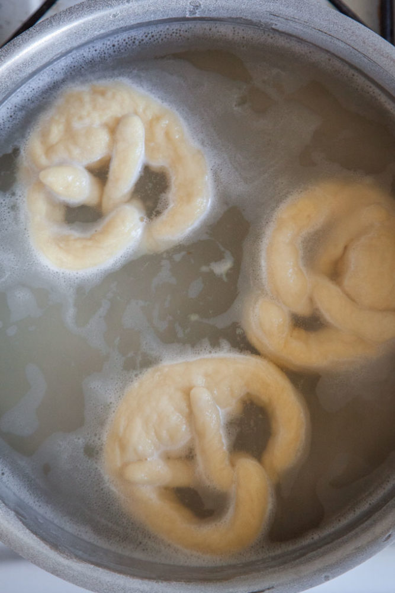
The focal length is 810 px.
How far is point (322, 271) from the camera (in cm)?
43.5
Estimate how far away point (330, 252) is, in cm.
43.3
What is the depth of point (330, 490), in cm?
41.8
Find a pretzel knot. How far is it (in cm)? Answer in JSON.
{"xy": [201, 449], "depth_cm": 41.6}
